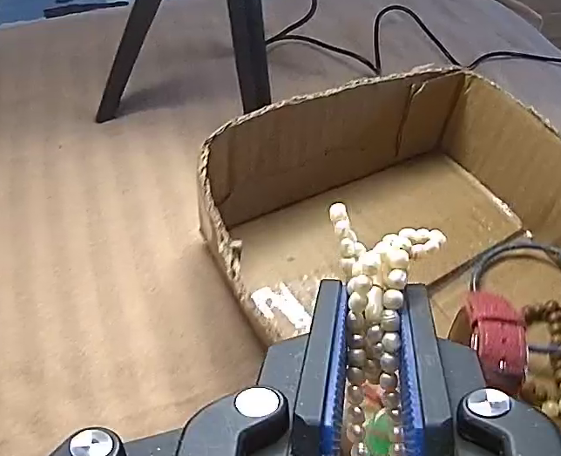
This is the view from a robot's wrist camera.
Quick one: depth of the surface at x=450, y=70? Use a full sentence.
The distance between the lens and the surface at x=450, y=70 is 10.9 in.
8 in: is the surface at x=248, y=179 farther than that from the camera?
Yep
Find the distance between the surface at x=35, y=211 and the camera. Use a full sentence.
Relative to the camera, the surface at x=35, y=211 sits at a depth of 10.8 in.
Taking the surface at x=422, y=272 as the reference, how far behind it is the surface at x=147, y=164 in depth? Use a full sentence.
Relative to the camera, the surface at x=147, y=164 is deeper than the surface at x=422, y=272 by 1.9 in.
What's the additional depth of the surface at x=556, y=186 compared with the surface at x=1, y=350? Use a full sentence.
Subtracting the depth of the surface at x=1, y=350 from that of the surface at x=556, y=186 gives 1.3 in.
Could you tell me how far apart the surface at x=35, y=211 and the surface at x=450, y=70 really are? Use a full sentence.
The distance of the surface at x=35, y=211 from the surface at x=450, y=70 is about 9.6 in.
